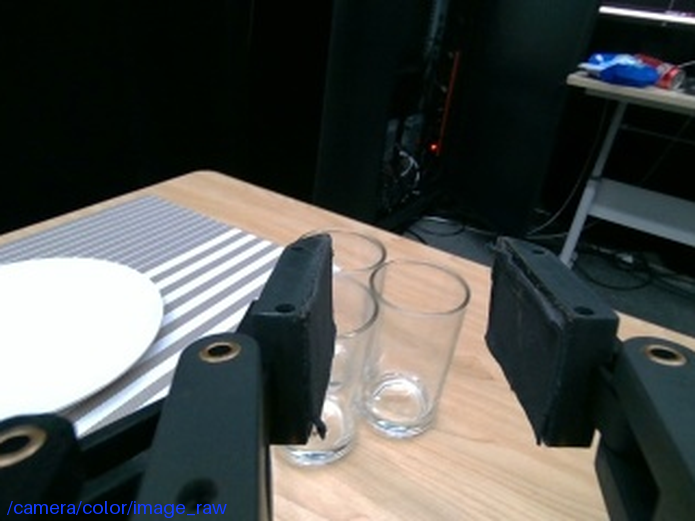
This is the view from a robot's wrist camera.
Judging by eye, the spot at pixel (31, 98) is 4 ft from the camera.
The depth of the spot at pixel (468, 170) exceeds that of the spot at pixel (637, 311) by 1 ft.
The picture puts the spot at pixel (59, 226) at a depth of 2 ft.
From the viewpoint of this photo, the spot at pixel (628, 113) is 5 ft away.
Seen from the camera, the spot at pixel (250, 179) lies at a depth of 5 ft.
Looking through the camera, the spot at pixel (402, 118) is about 6 ft away.
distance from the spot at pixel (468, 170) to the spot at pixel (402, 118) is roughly 1 ft
